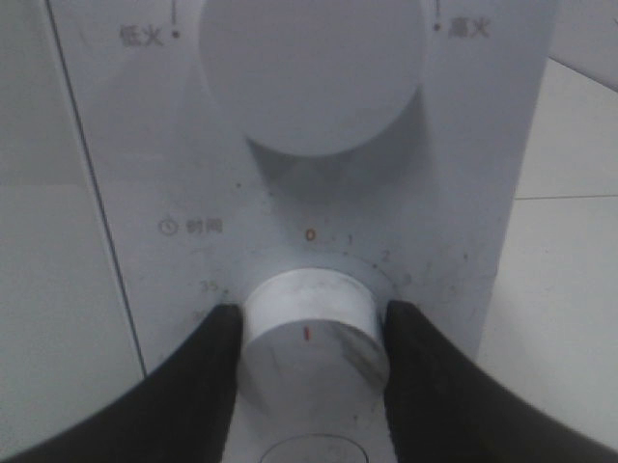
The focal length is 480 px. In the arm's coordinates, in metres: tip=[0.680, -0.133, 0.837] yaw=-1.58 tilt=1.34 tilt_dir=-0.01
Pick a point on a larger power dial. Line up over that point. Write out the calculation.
Larger power dial: at (314, 68)
Where the gripper would land: (309, 337)
Offset right in the picture: about -0.002 m
Offset up in the picture: about -0.004 m
Picture right, in the arm's axes = (cos(yaw), sin(yaw)) = (cos(-1.58), sin(-1.58)) = (-0.009, -1.000)
Picture up, in the arm's axes = (-sin(yaw), cos(yaw)) = (1.000, -0.009)
Move = offset right * picture right + offset up * picture up = -0.002 * (-0.009, -1.000) + (-0.004) * (1.000, -0.009) = (-0.004, 0.002) m
New position = tip + move = (0.680, -0.133) + (-0.004, 0.002) = (0.676, -0.131) m
Distance to move = sqrt((-0.004)^2 + 0.002^2) = 0.004 m
Lined up before the move (within 0.02 m)? 0.004 < 0.02, so yes
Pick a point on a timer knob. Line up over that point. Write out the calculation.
Timer knob: at (309, 338)
Where the gripper would land: (309, 337)
Offset right in the picture: about -0.001 m
Offset up in the picture: about -0.009 m
Picture right, in the arm's axes = (cos(yaw), sin(yaw)) = (cos(-1.58), sin(-1.58)) = (-0.009, -1.000)
Picture up, in the arm's axes = (-sin(yaw), cos(yaw)) = (1.000, -0.009)
Move = offset right * picture right + offset up * picture up = -0.001 * (-0.009, -1.000) + (-0.009) * (1.000, -0.009) = (-0.009, 0.001) m
New position = tip + move = (0.680, -0.133) + (-0.009, 0.001) = (0.671, -0.132) m
Distance to move = sqrt((-0.009)^2 + 0.001^2) = 0.009 m
Lined up before the move (within 0.02 m)? 0.009 < 0.02, so yes
